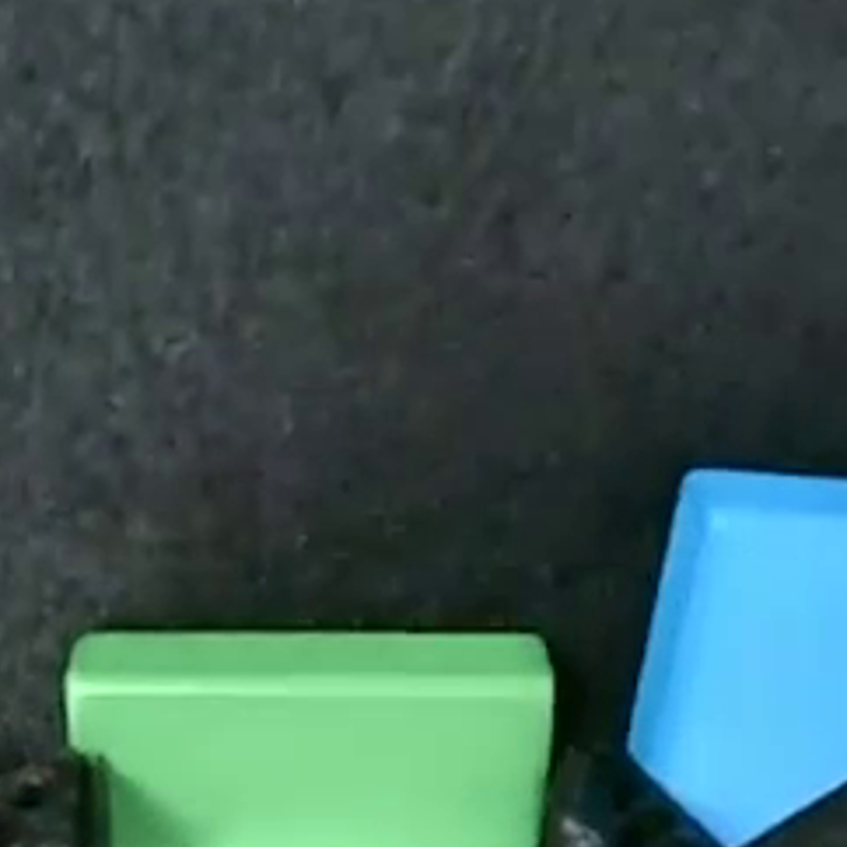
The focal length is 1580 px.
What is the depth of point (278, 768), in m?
0.117
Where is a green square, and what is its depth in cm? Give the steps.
Pixel: (320, 796)
Edge pixels: (113, 845), (537, 845)
Size in the image = 537 − 113 = 424 px
Real size ≈ 3.2 cm
Depth = focal length × real size / size in the image = 1580 × 3.2 / 424 = 11.9 cm
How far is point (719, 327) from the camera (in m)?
0.110
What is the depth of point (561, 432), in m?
0.114
